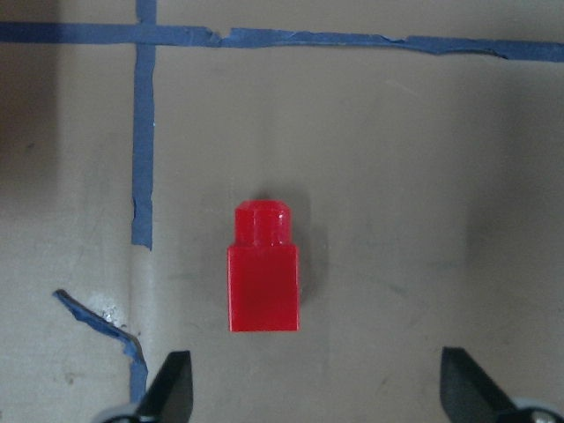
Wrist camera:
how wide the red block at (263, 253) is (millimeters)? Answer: 30 mm
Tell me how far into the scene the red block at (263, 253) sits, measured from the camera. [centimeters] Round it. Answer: 18 cm
